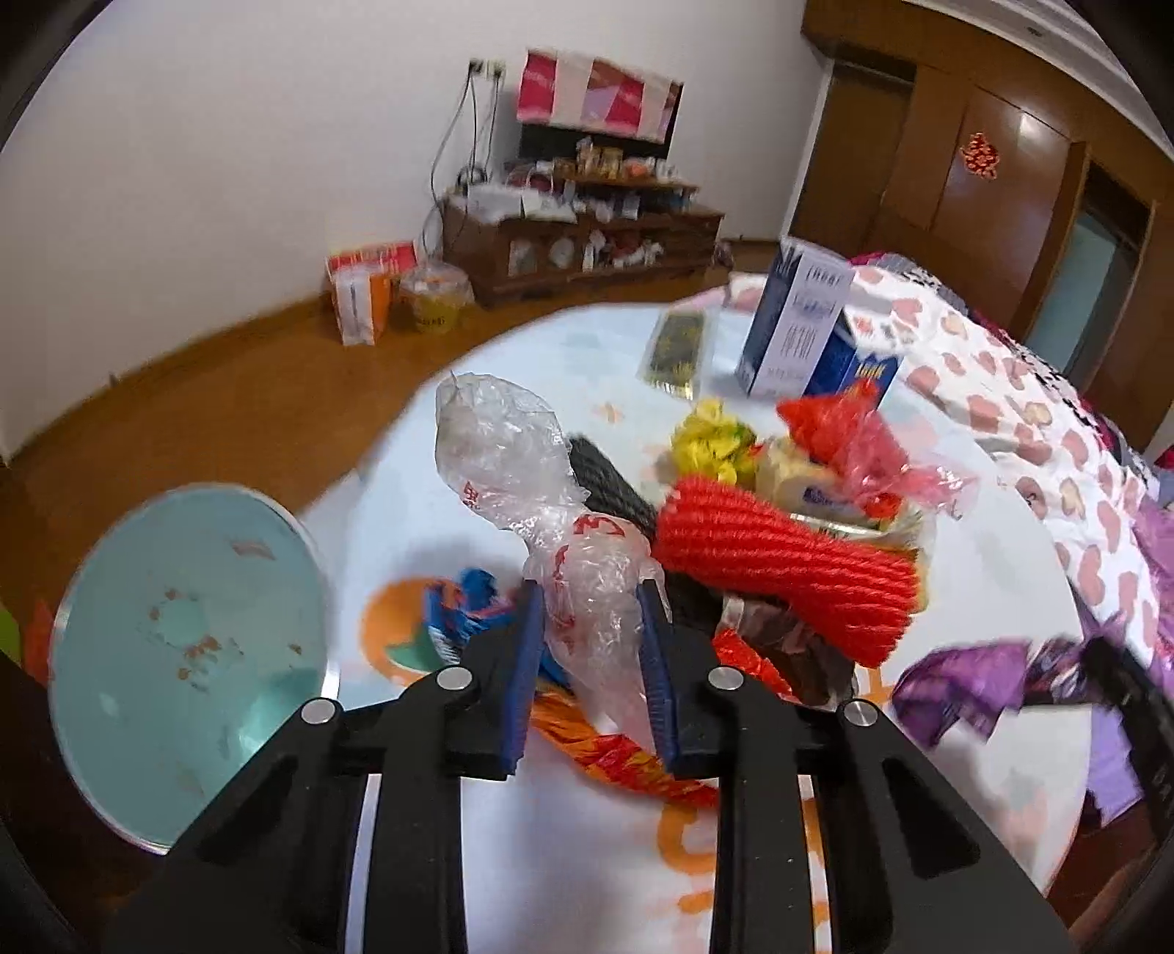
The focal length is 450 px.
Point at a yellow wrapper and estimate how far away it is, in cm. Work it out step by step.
Position in the image: (712, 439)
Endpoints: (673, 435), (759, 449)
Size in the image = √((759 - 673)² + (449 - 435)²) = 87 px
Actual size ≈ 5.2 cm
Distance = focal length × actual size / size in the image = 450 × 5.2 / 87 = 26.9 cm
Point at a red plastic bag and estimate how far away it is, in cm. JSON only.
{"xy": [851, 439], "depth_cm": 20.7}
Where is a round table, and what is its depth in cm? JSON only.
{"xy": [587, 837], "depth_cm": 12.4}
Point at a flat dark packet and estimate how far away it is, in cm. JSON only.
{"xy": [676, 352], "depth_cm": 35.9}
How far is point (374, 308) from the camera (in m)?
1.40
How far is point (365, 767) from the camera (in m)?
0.06
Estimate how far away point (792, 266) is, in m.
0.29
